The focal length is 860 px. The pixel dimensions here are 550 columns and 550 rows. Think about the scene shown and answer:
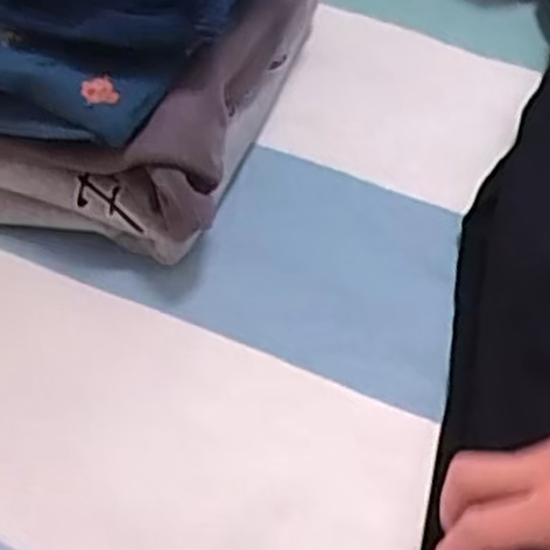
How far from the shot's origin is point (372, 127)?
2.011ft

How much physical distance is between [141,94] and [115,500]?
0.711 feet

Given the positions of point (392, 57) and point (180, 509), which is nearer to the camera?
point (180, 509)

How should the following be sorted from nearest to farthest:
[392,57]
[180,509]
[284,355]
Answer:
1. [180,509]
2. [284,355]
3. [392,57]

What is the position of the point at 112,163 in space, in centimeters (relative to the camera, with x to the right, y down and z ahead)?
(-9.1, -6.3, 47.9)

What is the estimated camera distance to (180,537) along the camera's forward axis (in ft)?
1.46

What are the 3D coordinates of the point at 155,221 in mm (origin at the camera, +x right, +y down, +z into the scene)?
(-69, -31, 494)

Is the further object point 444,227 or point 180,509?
point 444,227

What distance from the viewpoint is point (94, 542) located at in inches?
17.20

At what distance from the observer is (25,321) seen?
49.8 cm

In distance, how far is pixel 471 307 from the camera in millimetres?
534

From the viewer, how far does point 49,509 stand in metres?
0.44

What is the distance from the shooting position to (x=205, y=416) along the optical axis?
18.77 inches

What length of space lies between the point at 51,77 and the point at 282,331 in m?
0.20

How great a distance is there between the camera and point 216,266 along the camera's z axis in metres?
0.53

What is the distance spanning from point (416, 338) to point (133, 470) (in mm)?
186

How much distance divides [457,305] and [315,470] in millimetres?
146

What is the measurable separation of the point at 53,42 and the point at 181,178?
10.4 cm

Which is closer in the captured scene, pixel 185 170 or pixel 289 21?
pixel 185 170

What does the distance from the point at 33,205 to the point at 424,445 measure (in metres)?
0.27

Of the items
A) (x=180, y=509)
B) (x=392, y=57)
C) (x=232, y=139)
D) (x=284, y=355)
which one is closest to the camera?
(x=180, y=509)

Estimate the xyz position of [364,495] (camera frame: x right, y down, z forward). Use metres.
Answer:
(0.047, 0.117, 0.472)

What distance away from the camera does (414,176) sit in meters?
0.60
